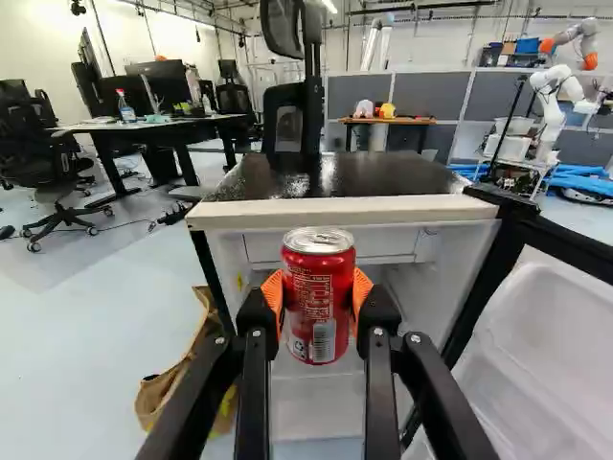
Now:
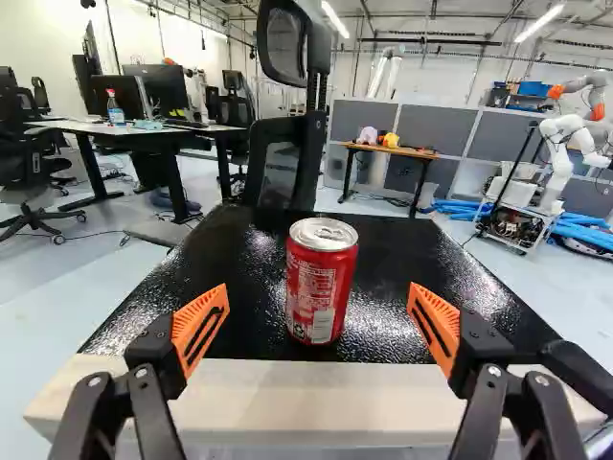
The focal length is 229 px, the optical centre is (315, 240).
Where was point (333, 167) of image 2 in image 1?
[333, 145]
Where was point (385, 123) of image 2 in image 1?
[380, 94]
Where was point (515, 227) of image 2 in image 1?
[513, 182]
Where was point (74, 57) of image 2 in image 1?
[73, 64]
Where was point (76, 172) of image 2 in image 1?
[96, 172]
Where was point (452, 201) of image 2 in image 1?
[452, 166]
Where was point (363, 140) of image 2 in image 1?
[360, 114]
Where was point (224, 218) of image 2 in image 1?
[250, 160]
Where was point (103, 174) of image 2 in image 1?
[120, 173]
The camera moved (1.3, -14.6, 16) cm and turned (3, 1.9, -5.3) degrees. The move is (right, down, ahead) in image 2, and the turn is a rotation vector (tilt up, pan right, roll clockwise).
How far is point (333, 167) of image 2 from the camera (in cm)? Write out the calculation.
Match in image 1: (333, 145)
Lens distortion: small
Without the rotation = (333, 145) rotated by (-3, -1.9, 5.3) degrees = (333, 161)
Shift in y = 161 - 167 = -6 px, too small to triangulate
Depth ≈ 343.4 cm
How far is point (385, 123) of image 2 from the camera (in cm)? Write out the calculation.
Match in image 1: (380, 94)
Lens distortion: small
Without the rotation = (380, 94) rotated by (-3, -1.9, 5.3) degrees = (382, 118)
Shift in y = 118 - 123 = -5 px, too small to triangulate
Depth ≈ 277.1 cm
